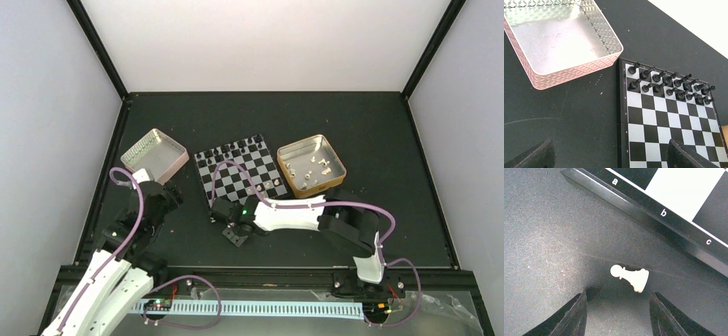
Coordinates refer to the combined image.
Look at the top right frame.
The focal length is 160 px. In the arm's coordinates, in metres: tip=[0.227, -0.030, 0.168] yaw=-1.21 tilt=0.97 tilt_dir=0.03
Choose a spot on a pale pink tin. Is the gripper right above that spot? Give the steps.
Pale pink tin: pixel (562, 74)
Where the gripper would land: (565, 160)
Gap right in the picture ≈ -0.027 m
Gap up in the picture ≈ 0.121 m
Picture right, in the arm's axes = (cos(yaw), sin(yaw)) = (cos(-1.21), sin(-1.21)) = (0.353, -0.936)
Picture up, in the arm's axes = (-sin(yaw), cos(yaw)) = (0.936, 0.353)
Move = gap right * picture right + gap up * picture up = -0.027 * (0.353, -0.936) + 0.121 * (0.936, 0.353) = (0.104, 0.068) m
New position = tip + move = (0.227, -0.030) + (0.104, 0.068) = (0.331, 0.038) m
Length of the move = sqrt(0.104^2 + 0.068^2) = 0.124 m
Lined up (within 0.02 m)? 0.124 >= 0.02, so no
